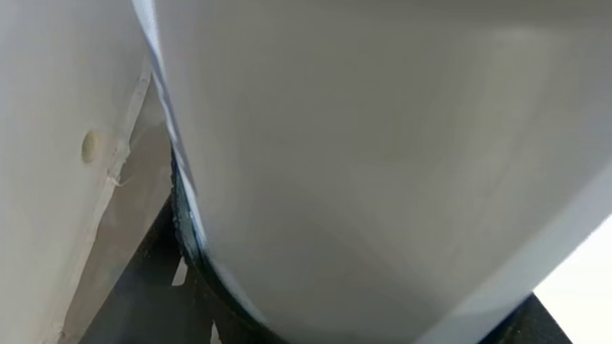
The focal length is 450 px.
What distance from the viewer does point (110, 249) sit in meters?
0.301

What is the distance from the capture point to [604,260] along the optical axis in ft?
0.889

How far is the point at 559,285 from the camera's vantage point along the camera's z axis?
266mm

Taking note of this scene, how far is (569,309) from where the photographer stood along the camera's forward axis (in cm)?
26.0

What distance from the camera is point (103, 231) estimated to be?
12.04 inches

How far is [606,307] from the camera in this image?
261 millimetres

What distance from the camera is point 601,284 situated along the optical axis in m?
0.266

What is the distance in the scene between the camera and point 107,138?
11.96 inches

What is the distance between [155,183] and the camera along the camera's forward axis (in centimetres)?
32.1
